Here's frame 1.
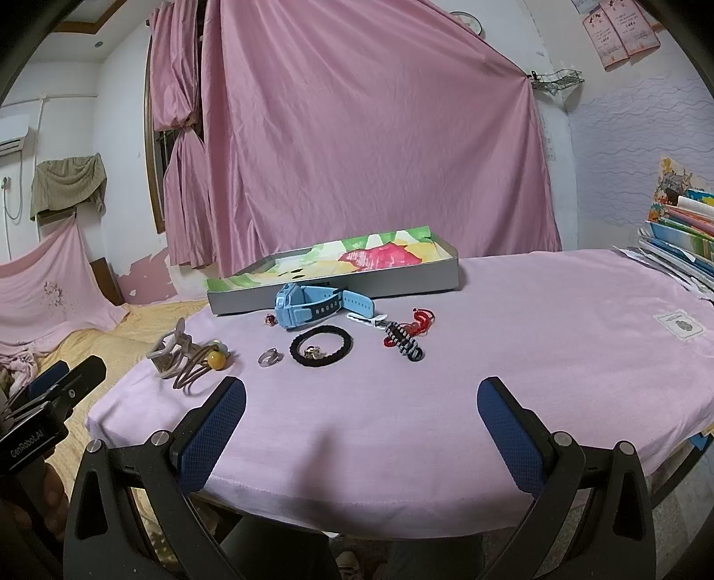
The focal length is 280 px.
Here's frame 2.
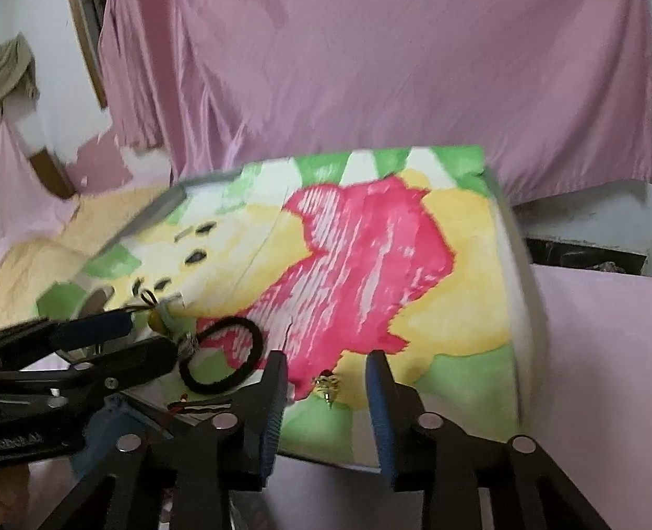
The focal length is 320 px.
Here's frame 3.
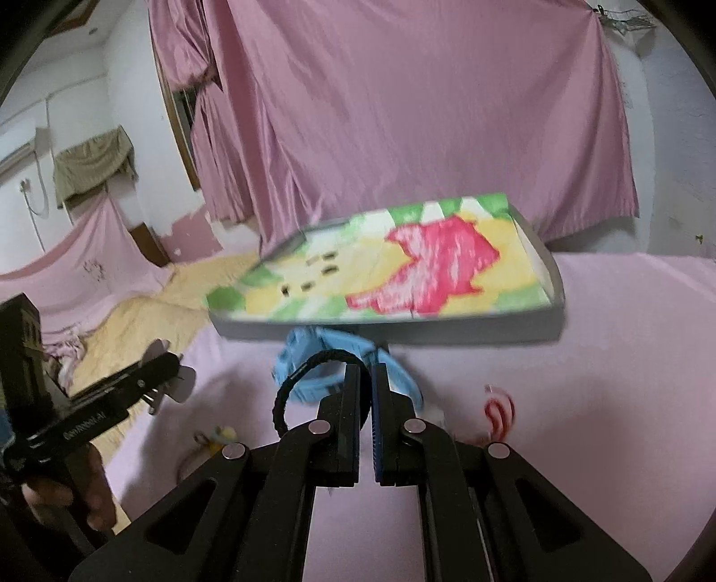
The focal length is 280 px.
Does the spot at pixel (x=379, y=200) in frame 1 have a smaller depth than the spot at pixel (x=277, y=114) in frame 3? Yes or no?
no
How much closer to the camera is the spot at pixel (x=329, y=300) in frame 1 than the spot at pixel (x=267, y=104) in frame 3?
55.9 cm
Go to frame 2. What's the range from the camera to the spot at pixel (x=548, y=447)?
10.3 cm
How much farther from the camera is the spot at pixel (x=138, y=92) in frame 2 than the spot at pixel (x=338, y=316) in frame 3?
82.0 cm
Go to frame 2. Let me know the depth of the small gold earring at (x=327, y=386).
14.9 cm
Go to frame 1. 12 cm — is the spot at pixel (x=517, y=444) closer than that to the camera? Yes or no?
yes
